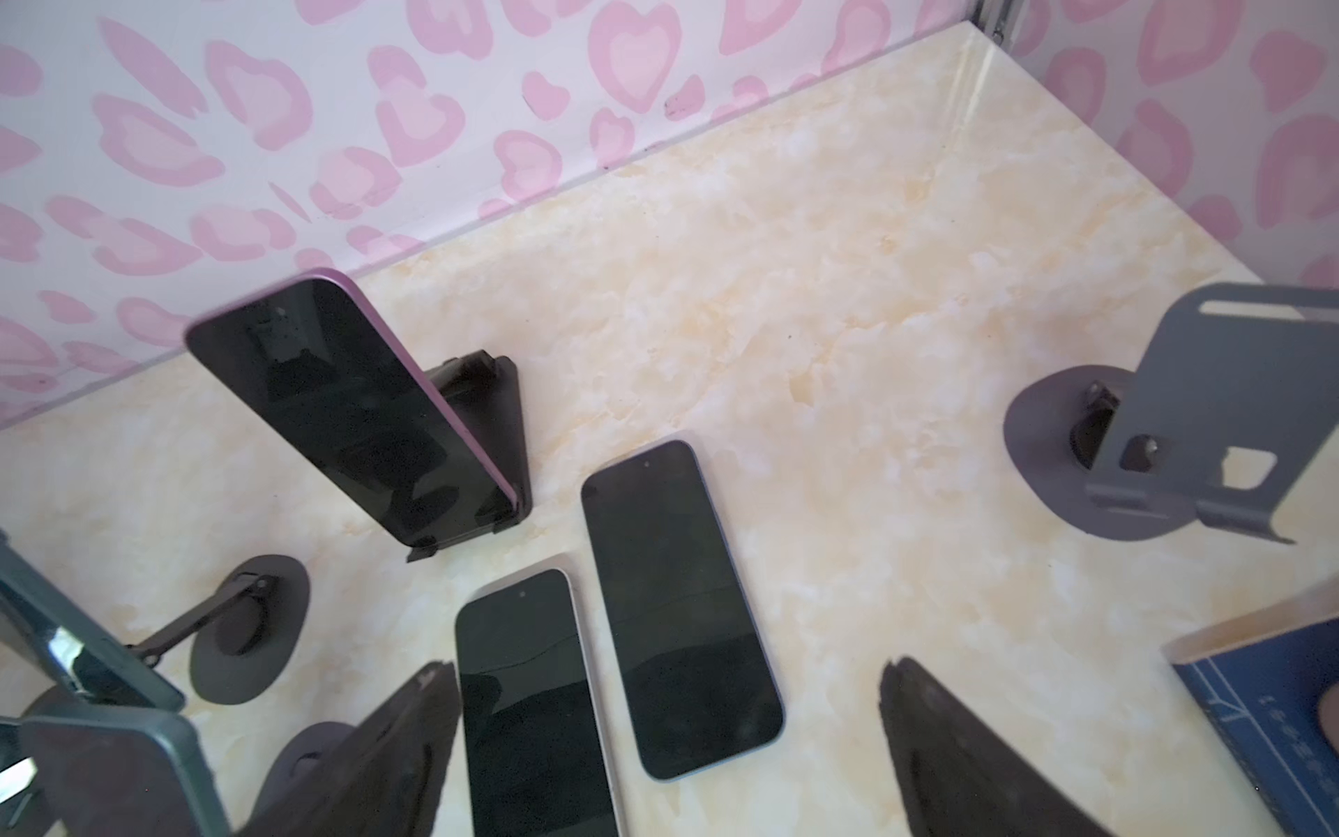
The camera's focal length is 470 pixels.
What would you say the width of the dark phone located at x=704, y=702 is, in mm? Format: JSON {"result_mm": 69}
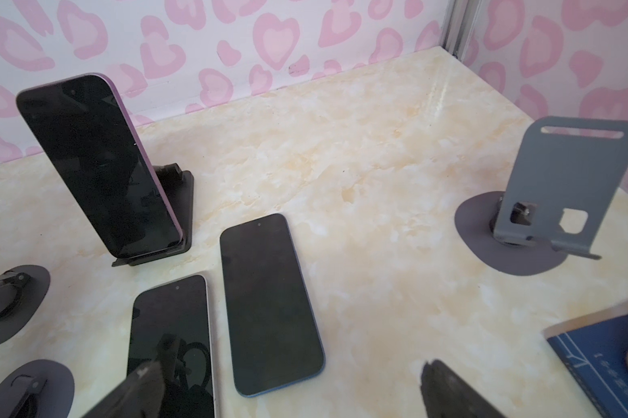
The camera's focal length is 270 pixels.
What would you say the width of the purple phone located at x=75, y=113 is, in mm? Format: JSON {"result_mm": 73}
